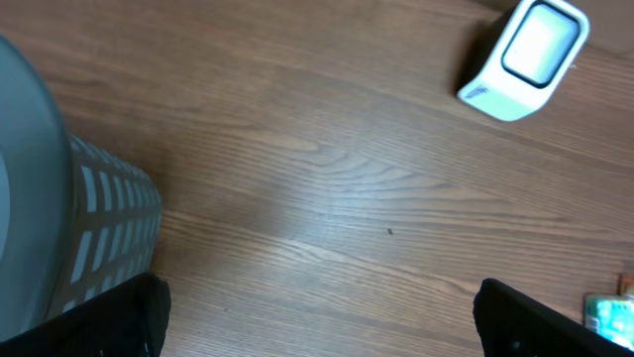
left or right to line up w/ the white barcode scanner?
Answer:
right
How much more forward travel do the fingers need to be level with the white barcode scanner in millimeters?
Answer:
327
